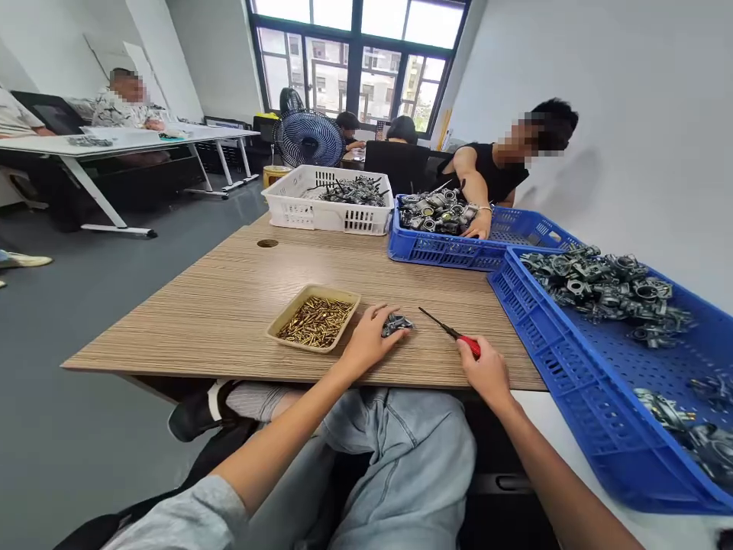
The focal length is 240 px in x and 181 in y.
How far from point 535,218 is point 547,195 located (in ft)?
0.964

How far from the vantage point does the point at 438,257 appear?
72.3 centimetres

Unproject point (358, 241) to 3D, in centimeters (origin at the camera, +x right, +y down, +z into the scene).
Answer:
(-2.6, -15.3, 83.0)

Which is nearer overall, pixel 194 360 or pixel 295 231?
pixel 194 360

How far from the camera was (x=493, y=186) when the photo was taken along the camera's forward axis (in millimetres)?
1194

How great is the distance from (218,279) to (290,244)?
25.9cm

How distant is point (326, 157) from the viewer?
1.603 meters

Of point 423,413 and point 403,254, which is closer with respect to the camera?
point 423,413

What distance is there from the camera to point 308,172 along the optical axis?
1.223 metres

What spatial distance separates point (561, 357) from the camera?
40.3cm

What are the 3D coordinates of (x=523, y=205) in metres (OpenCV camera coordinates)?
(0.894, -0.525, 1.294)

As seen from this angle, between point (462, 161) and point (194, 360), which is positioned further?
point (462, 161)

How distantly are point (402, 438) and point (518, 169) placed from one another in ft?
4.627

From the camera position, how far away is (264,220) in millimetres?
880

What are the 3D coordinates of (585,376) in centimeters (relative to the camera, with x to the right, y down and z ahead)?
(36.8, 22.5, 37.5)

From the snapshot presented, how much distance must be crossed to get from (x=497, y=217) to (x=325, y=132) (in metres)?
1.296

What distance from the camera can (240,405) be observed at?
1.707ft

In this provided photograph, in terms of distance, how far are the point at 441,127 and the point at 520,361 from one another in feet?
14.562

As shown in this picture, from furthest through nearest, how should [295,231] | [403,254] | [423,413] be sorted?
1. [295,231]
2. [403,254]
3. [423,413]

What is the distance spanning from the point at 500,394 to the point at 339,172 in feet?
4.434

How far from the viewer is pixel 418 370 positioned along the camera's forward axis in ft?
1.421

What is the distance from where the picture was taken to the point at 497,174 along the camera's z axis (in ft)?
3.655

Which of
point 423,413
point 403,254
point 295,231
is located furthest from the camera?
point 295,231
